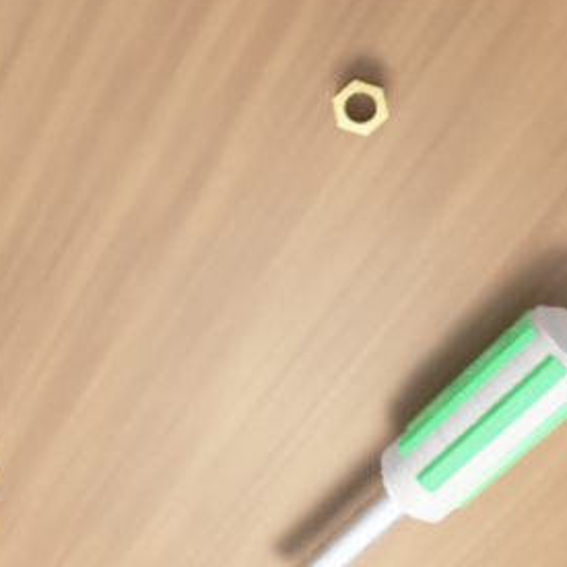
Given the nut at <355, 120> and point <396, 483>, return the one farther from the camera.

Point <396, 483>.

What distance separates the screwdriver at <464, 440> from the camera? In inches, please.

6.4 inches.

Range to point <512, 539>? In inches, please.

7.9 inches.

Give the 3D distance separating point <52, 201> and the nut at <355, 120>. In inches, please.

2.7 inches.

